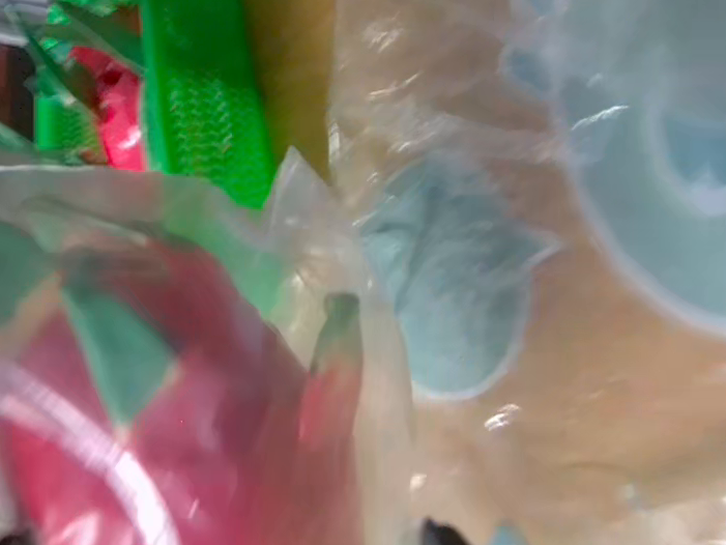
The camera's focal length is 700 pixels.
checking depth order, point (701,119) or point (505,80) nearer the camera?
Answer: point (701,119)
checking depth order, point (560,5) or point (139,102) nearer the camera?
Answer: point (560,5)
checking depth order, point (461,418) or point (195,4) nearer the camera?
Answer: point (461,418)
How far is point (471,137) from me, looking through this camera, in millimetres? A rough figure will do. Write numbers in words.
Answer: three hundred twenty-two millimetres
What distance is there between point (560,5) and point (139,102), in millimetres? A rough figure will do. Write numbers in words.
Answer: two hundred thirty-seven millimetres
